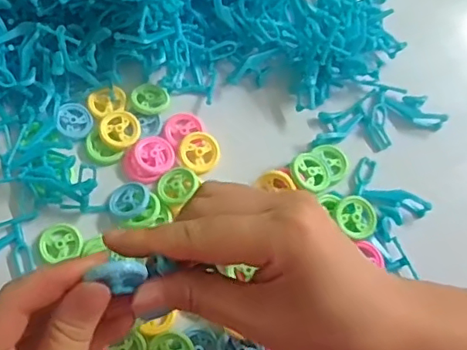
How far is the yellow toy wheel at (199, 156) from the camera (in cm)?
40.0
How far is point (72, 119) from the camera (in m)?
0.407
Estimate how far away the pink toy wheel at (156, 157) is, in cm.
39.7
